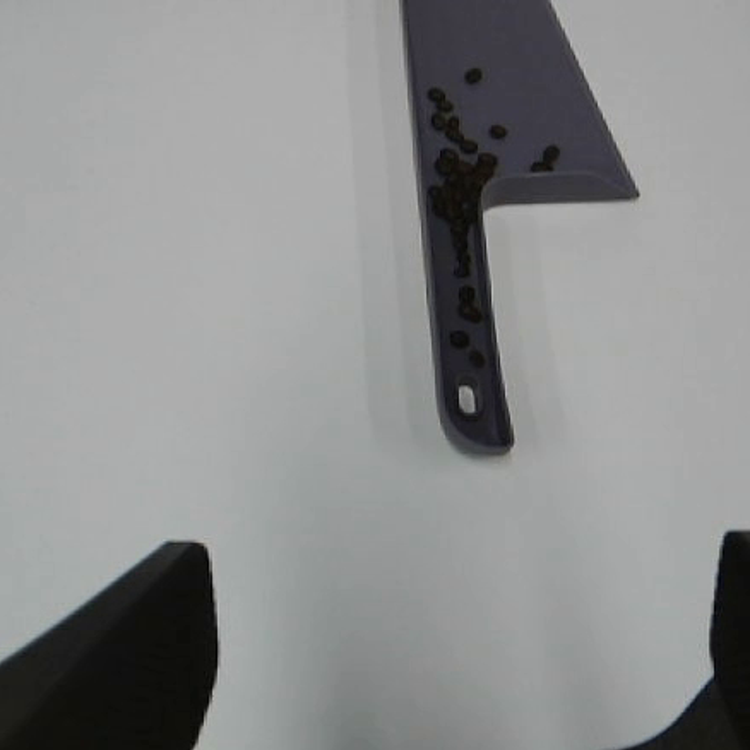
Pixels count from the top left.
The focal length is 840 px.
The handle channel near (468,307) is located 11 in from the end effector's fingertips.
